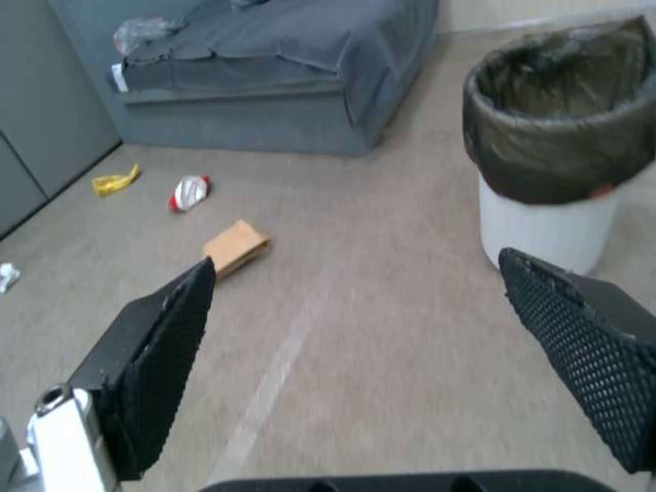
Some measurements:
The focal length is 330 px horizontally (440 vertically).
(1) Does the surface at 291,326 appear deeper in the image than the surface at 428,186? True or false?
Solution: false
(2) Does the surface at 509,367 appear deeper in the image than the surface at 106,105? True or false?
Solution: false
(3) Does the surface at 22,236 appear deeper in the image than the surface at 309,190? True or false?
Solution: true
(4) What's the distance to the surface at 240,132 from the camera position? A rough figure will do.
Solution: about 50 inches
(5) Please give distance of the surface at 22,236 from the surface at 291,326. A rough figure will do.
Solution: about 54 inches
(6) Kindly provide the distance between the surface at 309,190 and the surface at 240,132. A rough figure will do.
Solution: about 17 inches
